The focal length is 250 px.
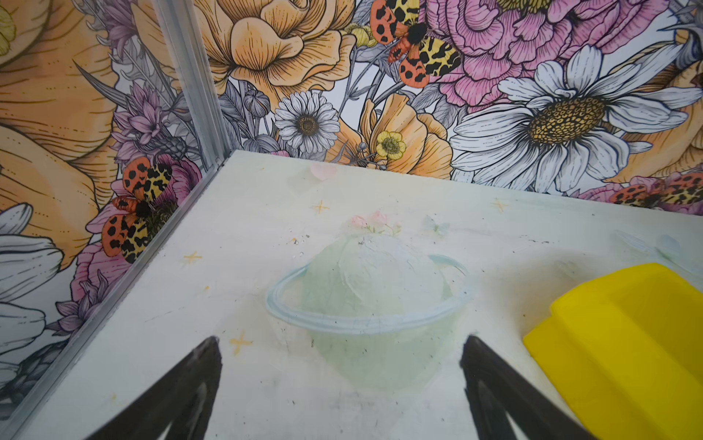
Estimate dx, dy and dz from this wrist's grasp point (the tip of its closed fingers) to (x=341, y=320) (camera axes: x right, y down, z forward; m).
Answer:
(-0.002, 0.069, 0.199)

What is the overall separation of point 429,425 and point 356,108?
0.43 m

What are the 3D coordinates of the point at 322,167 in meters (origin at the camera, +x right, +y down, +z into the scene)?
(-0.043, -0.085, 0.493)

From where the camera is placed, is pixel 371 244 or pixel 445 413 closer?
pixel 445 413

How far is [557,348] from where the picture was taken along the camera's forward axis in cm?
24.9

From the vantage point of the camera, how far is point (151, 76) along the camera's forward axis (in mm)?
357

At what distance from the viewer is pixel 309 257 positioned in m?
0.35

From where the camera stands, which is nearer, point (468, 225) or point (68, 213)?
point (68, 213)

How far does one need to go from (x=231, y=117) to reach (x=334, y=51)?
0.785 ft

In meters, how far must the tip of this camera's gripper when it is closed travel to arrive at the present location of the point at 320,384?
0.19

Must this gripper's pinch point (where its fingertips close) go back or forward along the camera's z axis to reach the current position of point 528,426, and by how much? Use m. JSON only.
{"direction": "back", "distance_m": 0.030}

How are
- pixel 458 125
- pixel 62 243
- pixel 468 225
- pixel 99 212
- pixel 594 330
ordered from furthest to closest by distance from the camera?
pixel 458 125, pixel 468 225, pixel 99 212, pixel 62 243, pixel 594 330

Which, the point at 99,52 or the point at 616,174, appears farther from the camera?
the point at 616,174

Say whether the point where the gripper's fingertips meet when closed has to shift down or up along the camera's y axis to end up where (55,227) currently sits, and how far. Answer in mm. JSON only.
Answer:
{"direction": "up", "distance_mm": 36}

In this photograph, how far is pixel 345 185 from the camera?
459 mm

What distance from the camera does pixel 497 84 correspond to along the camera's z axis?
39.7 centimetres

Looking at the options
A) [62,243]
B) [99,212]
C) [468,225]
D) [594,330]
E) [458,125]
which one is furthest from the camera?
[458,125]

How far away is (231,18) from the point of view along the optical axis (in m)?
0.39

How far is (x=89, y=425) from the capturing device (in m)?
0.21

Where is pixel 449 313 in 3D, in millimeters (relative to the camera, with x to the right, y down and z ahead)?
(131, 118, 308)

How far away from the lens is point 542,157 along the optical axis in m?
0.46

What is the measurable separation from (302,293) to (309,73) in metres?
0.34

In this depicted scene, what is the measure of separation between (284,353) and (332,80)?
15.38 inches

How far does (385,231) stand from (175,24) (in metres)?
0.43

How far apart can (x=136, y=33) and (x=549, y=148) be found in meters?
0.67

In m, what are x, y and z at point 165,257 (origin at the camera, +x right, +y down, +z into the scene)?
(-0.238, 0.057, 0.329)

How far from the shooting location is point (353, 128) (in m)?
0.48
